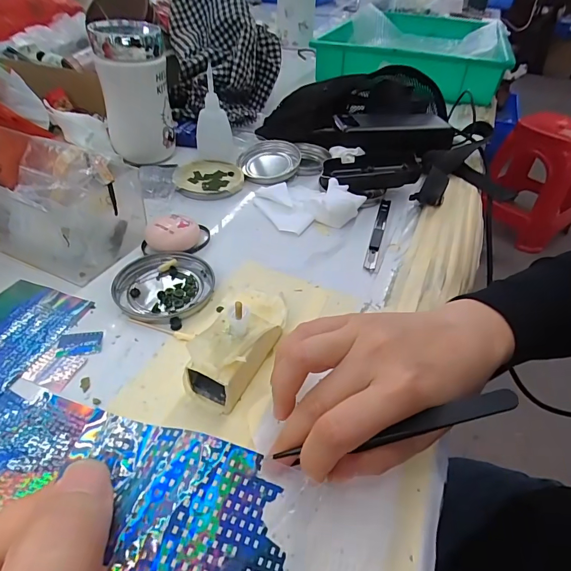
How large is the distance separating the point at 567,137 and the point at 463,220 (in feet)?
4.905

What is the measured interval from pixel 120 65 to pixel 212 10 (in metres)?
0.260

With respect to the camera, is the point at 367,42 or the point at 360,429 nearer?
the point at 360,429

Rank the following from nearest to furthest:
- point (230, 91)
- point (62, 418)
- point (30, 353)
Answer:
point (62, 418)
point (30, 353)
point (230, 91)

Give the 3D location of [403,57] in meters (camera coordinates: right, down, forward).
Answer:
(0.206, -0.397, 0.684)

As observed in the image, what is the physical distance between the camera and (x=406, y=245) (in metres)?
0.388

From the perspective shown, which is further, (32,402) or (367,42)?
(367,42)

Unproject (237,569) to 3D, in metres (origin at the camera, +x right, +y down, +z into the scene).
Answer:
(-0.013, 0.080, 0.110)

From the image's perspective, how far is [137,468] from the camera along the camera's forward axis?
12.2cm

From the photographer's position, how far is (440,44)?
3.515 ft

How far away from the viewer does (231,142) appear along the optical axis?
1.667ft

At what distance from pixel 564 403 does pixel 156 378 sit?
42.8 centimetres

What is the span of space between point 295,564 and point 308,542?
1.2 centimetres

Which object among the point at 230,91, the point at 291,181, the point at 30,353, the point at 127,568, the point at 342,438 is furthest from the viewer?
the point at 230,91

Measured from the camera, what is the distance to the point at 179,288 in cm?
32.4

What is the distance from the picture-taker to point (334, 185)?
416 millimetres

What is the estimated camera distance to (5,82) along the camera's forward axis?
39.3 cm

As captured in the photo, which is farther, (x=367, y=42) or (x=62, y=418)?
(x=367, y=42)

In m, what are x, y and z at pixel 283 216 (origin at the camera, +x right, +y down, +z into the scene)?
(-0.002, -0.071, 0.408)

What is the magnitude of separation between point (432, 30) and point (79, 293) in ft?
3.833

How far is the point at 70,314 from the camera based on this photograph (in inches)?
11.91

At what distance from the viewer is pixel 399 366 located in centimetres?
19.0

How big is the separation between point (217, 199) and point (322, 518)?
334mm
